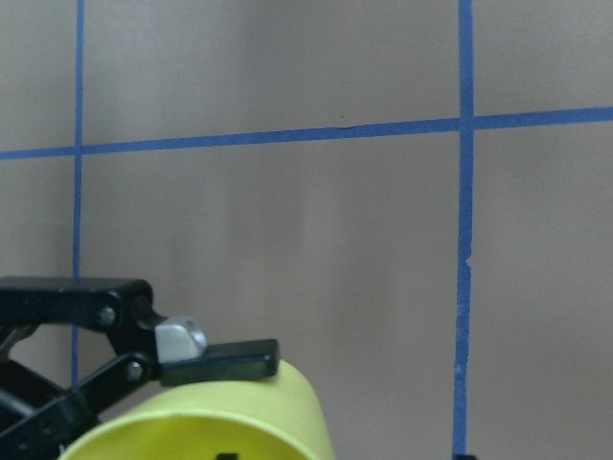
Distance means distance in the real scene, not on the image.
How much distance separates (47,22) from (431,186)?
18.29 inches

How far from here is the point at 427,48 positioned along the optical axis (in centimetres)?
34.4

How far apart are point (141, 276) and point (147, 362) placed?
0.309 m

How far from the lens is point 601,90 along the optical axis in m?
0.301

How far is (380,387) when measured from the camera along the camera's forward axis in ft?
1.172

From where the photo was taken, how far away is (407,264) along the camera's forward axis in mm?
350

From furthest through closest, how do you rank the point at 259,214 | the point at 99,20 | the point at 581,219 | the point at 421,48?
1. the point at 99,20
2. the point at 259,214
3. the point at 421,48
4. the point at 581,219

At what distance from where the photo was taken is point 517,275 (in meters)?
0.320

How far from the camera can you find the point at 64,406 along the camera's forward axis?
0.158m

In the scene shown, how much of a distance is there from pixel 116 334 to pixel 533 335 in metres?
0.282

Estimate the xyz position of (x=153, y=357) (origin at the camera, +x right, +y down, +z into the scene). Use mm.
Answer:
(-55, 47, 160)

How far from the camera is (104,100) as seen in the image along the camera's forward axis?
1.527ft

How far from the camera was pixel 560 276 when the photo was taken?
0.310m

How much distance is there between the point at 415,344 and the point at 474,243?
0.298 feet

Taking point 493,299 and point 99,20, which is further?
point 99,20

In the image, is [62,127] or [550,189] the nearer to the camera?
[550,189]

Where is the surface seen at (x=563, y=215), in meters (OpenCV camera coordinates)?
(0.180, -0.009, 0.310)

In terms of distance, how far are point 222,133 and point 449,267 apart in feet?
0.768

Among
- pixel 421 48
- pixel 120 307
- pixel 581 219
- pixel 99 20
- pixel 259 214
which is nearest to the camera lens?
pixel 120 307

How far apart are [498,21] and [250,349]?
303 mm

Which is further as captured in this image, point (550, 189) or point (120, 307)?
point (550, 189)

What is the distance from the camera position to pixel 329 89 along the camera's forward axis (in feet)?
1.226

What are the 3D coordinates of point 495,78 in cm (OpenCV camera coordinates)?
(14.0, -11.1, 32.6)
